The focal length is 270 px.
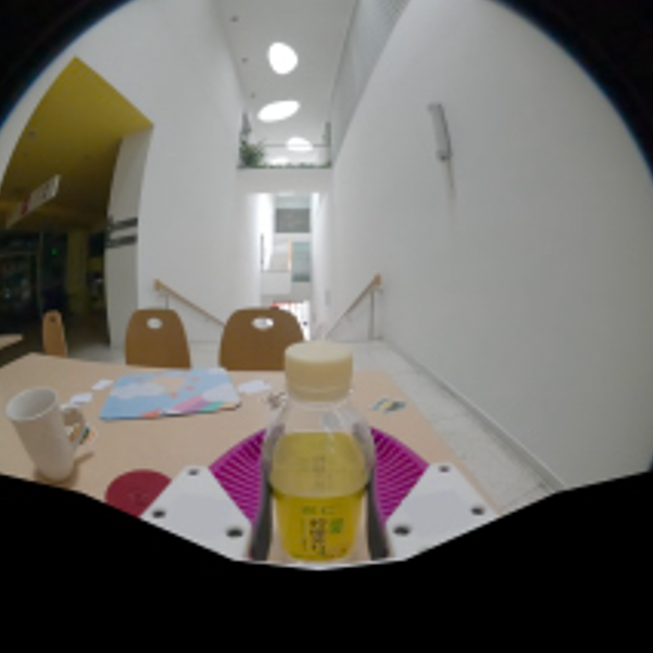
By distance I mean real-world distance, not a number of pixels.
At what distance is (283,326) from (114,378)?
0.683 metres

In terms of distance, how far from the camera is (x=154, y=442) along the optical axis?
0.893 feet

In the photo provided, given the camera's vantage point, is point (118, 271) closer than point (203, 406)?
No

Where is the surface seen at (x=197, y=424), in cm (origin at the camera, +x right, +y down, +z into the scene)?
(-18.4, 14.1, 33.6)

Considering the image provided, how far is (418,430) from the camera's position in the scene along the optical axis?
339mm

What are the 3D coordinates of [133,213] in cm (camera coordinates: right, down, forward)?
(-258.6, -153.6, 265.6)

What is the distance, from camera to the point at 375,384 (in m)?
0.511

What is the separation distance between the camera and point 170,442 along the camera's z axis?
0.922 feet

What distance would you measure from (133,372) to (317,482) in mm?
605

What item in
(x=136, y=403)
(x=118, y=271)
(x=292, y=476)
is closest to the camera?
(x=292, y=476)

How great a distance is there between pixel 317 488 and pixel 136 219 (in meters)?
3.921

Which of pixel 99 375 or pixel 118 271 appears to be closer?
pixel 99 375

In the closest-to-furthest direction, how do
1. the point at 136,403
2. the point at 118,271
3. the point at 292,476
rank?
the point at 292,476 < the point at 136,403 < the point at 118,271

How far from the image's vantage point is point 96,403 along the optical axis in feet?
1.081

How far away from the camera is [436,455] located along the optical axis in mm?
278

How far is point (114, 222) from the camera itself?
8.654 ft

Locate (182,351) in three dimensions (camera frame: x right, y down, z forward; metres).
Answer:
(-0.623, 0.106, 1.042)

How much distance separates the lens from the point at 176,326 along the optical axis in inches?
41.25

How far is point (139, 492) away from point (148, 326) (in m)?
1.059

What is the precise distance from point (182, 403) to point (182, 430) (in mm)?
89

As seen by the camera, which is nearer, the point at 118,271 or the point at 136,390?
the point at 136,390

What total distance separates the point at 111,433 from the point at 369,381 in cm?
47.3

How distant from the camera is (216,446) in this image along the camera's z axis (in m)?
0.292
